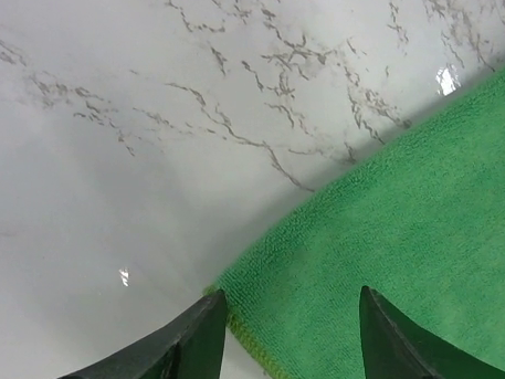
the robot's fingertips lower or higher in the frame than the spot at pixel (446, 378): Higher
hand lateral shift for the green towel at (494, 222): Right 9 cm
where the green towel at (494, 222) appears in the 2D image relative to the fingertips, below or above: Above
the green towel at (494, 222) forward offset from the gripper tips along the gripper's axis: 5 cm
